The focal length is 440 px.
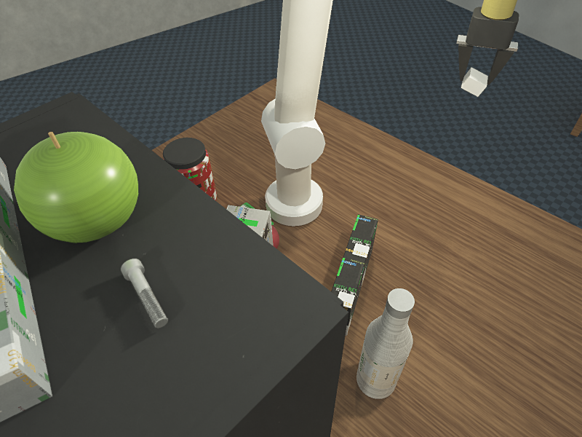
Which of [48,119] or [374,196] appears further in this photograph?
[374,196]

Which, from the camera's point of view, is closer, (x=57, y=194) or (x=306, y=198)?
(x=57, y=194)

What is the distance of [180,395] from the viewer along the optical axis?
22.2cm

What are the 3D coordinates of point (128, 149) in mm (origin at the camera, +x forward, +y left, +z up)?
(353, 131, 55)

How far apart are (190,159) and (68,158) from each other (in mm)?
572

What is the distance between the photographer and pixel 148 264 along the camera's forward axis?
10.90 inches

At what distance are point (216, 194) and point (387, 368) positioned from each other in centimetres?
51.6

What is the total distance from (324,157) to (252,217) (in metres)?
0.404

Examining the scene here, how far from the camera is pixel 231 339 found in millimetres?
242

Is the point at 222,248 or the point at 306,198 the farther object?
the point at 306,198

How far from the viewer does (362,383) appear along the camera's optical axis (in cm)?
64.1

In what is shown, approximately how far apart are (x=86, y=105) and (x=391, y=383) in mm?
512

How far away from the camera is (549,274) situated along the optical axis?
2.588 feet

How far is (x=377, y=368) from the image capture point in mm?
575

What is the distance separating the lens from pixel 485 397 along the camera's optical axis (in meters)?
0.649

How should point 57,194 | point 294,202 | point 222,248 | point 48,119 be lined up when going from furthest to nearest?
point 294,202, point 48,119, point 222,248, point 57,194

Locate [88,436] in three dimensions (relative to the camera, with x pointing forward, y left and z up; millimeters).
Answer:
(211, 97, -104)

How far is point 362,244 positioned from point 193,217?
469 mm

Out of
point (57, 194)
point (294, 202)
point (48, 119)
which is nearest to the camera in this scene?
point (57, 194)

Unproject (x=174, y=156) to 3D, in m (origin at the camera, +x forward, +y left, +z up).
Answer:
(0.818, 0.216, 0.115)

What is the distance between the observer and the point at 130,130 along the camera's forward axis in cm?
253.3

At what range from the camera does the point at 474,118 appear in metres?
2.530

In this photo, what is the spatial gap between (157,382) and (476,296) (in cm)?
66.5
